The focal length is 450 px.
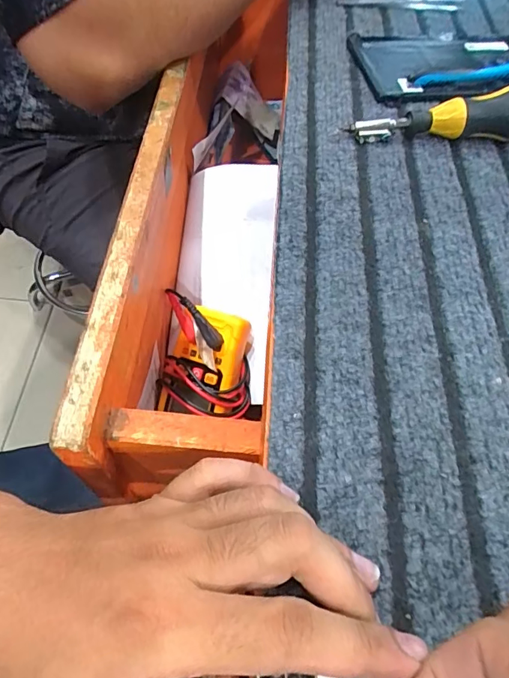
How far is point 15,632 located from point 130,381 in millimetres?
142

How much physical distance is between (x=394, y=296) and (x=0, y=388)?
1.060m

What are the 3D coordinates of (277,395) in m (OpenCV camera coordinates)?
(0.011, 0.027, 0.220)

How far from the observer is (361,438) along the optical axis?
213mm

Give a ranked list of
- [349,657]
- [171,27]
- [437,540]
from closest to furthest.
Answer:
[349,657] < [437,540] < [171,27]

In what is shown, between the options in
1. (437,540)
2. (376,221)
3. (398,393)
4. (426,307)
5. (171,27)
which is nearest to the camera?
(437,540)

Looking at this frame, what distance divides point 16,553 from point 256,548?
93 millimetres

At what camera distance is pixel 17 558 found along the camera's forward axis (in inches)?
6.70

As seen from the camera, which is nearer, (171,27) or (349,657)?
(349,657)

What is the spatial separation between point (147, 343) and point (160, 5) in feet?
0.763

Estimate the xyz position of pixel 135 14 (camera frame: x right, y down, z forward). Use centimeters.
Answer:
(-8.1, -22.1, 30.0)

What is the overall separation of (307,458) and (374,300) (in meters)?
0.099

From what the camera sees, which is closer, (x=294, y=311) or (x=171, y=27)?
(x=294, y=311)

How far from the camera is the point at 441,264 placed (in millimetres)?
271

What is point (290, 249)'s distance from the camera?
0.876ft

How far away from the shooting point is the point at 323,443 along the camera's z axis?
0.210 m

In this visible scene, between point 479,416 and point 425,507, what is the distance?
0.182 ft

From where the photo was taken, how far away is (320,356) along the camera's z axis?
23.2cm

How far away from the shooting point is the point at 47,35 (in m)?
0.299

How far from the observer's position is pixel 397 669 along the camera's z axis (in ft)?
0.486

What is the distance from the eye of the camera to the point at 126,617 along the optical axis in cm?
14.6

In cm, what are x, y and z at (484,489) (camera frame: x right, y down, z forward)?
(10.3, 6.7, 20.6)
